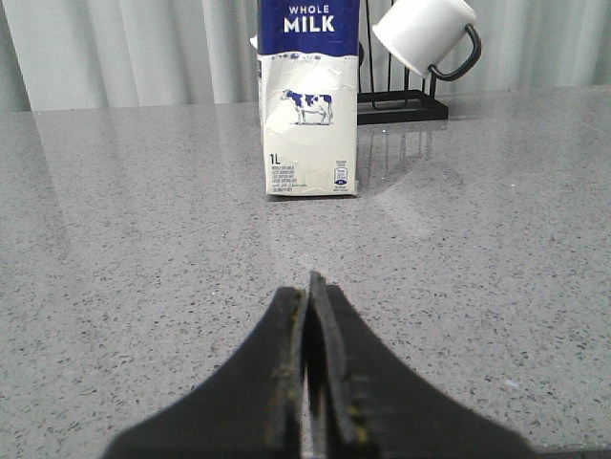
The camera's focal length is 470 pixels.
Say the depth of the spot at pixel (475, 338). The camera is 8.9 inches from the spot at pixel (475, 338).
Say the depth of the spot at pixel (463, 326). The camera is 9.2 inches from the spot at pixel (463, 326).
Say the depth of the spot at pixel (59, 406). The camera is 7.8 inches from the spot at pixel (59, 406).
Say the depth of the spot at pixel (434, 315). The camera is 9.5 inches from the spot at pixel (434, 315).
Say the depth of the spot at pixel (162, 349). The camera is 9.0 inches from the spot at pixel (162, 349).
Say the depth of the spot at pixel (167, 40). The camera is 27.9 inches from the spot at pixel (167, 40).
